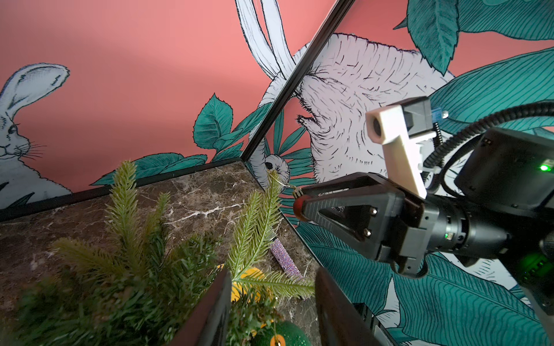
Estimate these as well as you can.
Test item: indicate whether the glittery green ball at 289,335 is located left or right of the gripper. right
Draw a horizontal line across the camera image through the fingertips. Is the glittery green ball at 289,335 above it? no
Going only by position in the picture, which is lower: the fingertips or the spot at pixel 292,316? the spot at pixel 292,316
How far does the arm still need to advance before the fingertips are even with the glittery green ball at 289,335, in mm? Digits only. 20
